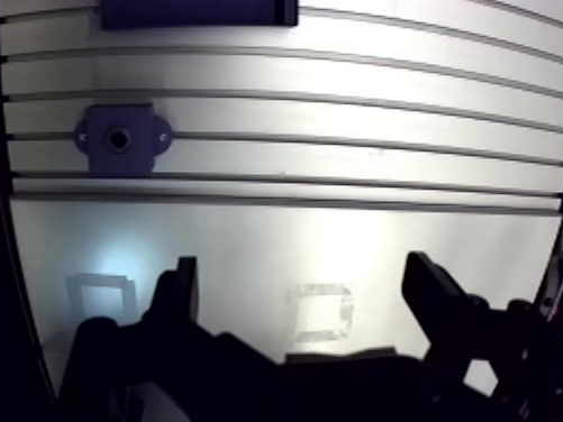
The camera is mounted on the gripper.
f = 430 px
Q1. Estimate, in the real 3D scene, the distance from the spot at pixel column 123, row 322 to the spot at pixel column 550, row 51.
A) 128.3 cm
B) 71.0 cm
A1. B) 71.0 cm

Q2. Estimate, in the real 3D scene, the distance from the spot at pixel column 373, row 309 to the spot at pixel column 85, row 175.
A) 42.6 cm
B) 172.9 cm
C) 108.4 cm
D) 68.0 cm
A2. A) 42.6 cm

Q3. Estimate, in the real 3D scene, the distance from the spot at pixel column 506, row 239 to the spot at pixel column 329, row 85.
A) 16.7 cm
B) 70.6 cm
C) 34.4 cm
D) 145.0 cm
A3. C) 34.4 cm

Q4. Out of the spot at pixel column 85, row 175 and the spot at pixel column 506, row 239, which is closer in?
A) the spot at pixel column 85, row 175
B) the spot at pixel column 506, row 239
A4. A) the spot at pixel column 85, row 175

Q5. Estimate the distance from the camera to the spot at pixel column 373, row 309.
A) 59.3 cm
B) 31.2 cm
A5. A) 59.3 cm

